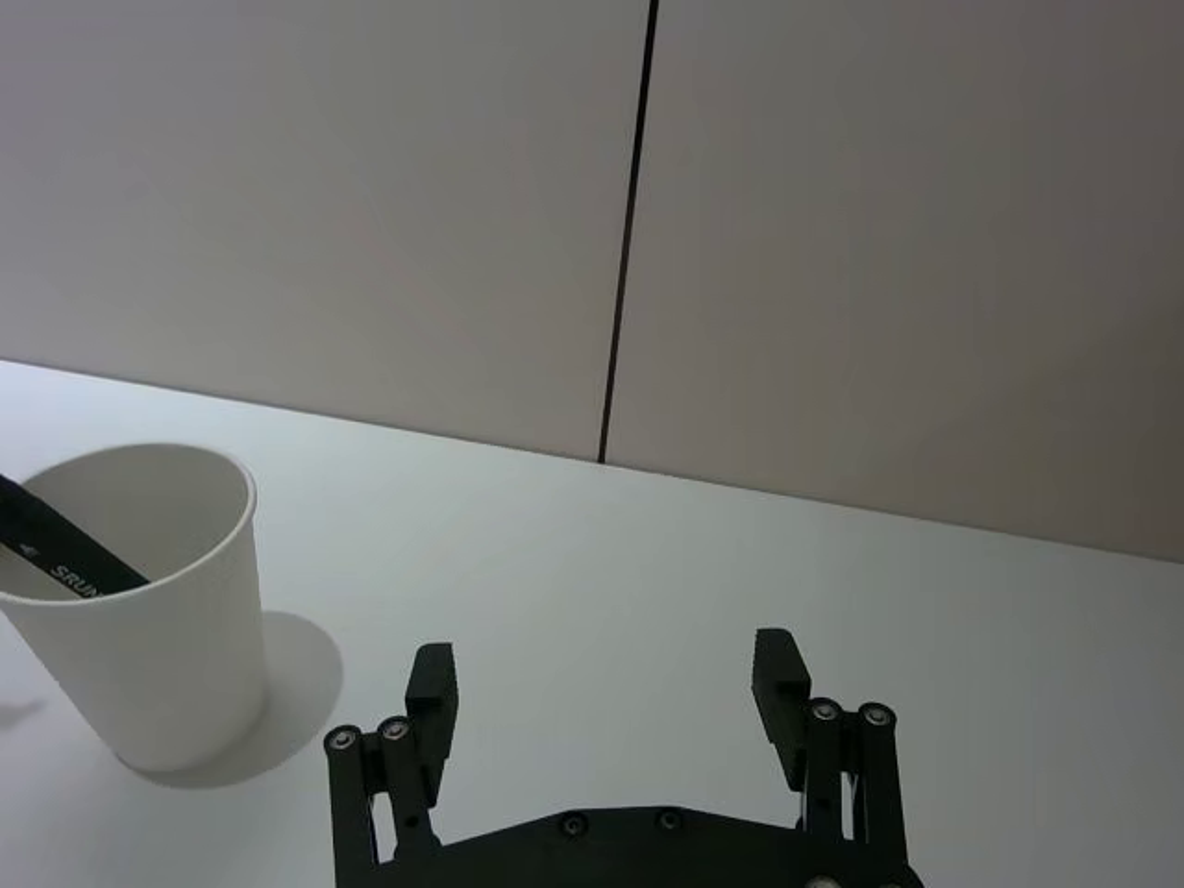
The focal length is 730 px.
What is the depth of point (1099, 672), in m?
0.382
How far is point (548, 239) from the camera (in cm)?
41.5
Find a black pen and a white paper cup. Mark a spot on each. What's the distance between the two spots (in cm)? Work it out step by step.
Black pen: pixel (34, 528), depth: about 24.9 cm
White paper cup: pixel (158, 661), depth: about 25.2 cm
Offset across the image: about 6.2 cm
Depth offset = 25.2 - 24.9 = 0.3 cm
Distance = sqrt(offset across the image^2 + depth offset^2) = sqrt(6.2^2 + 0.3^2) = 6.2 cm
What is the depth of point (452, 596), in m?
0.392
